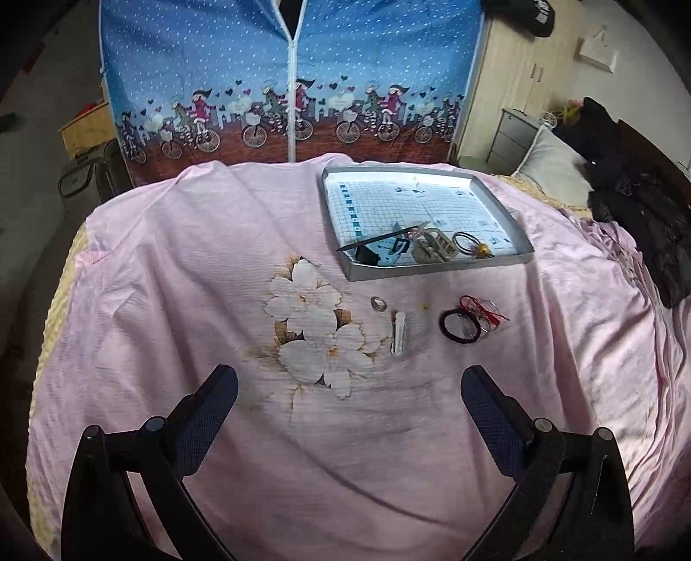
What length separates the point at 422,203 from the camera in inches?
18.67

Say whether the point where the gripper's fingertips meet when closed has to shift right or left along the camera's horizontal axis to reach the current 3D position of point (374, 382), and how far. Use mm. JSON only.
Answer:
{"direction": "right", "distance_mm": 29}

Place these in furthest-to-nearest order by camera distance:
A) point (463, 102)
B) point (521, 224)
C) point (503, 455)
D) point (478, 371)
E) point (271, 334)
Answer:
point (463, 102)
point (521, 224)
point (271, 334)
point (478, 371)
point (503, 455)

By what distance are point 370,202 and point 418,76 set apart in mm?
790

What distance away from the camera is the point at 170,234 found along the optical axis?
32.3cm

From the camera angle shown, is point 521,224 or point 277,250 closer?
point 277,250

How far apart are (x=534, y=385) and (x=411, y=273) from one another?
0.232 meters

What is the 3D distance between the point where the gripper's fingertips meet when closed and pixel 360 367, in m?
0.154

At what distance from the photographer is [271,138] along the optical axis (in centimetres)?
89.1

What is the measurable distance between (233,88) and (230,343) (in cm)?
92.9

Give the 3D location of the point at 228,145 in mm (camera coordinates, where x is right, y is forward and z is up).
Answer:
(-469, 855, 576)

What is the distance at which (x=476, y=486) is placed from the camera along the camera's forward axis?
0.605 feet

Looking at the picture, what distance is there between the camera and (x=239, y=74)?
0.637m

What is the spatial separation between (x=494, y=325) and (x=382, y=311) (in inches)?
6.35

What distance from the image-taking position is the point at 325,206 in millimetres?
428

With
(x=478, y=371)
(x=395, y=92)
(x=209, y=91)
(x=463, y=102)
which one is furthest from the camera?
(x=463, y=102)

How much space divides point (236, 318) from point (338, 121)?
925 mm

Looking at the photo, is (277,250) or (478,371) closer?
(478,371)

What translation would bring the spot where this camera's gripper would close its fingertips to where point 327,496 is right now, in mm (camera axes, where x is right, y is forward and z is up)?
(-15, 30, -126)

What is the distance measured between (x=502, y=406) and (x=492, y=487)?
0.215 meters

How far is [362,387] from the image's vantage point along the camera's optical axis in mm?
260

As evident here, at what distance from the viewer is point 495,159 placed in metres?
1.149

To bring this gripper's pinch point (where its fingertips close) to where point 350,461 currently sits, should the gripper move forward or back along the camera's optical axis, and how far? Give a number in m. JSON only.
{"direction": "forward", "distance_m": 0.064}

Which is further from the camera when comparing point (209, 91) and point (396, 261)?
point (209, 91)

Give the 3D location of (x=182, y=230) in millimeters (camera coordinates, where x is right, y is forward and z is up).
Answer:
(-246, 334, 90)

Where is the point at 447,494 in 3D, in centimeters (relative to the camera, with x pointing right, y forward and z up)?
(9.3, 17.8, -18.8)

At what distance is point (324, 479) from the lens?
0.567 ft
